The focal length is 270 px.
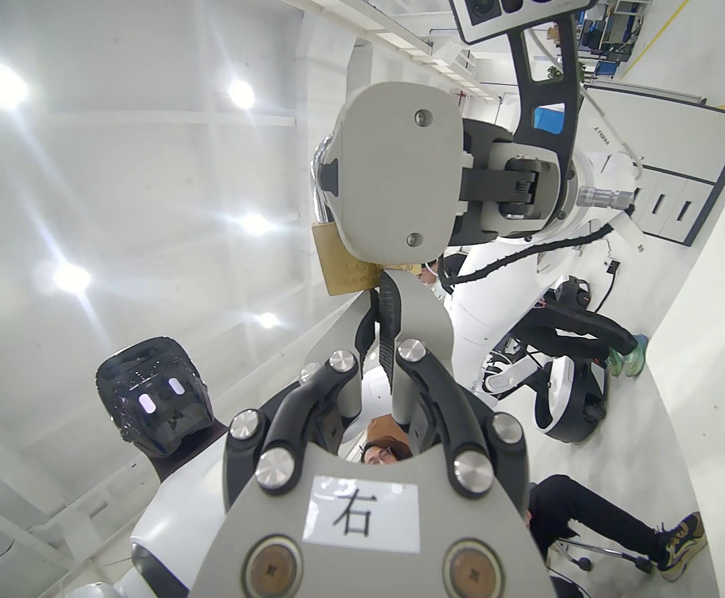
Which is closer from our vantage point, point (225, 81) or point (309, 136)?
point (225, 81)

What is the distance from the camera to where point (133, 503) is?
308.2 centimetres

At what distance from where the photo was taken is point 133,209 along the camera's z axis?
2.58 metres

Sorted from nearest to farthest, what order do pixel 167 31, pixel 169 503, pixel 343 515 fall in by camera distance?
pixel 343 515 → pixel 169 503 → pixel 167 31

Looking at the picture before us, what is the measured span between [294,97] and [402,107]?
432.5cm

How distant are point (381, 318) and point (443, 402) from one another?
0.167 ft

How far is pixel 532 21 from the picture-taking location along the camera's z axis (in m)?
0.12

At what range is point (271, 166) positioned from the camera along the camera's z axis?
11.596ft

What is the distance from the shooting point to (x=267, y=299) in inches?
158.89

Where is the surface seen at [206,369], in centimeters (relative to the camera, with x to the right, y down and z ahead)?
(-215.1, 110.7, 357.0)

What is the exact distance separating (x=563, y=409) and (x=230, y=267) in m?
3.72

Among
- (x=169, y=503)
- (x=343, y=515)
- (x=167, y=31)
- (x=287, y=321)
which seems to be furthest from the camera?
(x=287, y=321)

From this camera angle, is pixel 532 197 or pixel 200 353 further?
pixel 200 353

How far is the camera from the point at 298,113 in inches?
140.86

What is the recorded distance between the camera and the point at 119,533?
293.2cm

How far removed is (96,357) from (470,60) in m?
7.32

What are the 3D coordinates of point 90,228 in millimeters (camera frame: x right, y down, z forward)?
(-2596, -557, 2359)

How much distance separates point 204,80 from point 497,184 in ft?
12.40

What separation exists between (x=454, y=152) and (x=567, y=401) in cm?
233.7

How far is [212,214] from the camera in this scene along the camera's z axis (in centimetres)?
315.0

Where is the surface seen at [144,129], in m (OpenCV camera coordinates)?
(-2.157, -1.537, 2.451)

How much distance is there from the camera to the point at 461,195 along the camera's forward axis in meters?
0.11

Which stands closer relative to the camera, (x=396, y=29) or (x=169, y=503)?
(x=169, y=503)
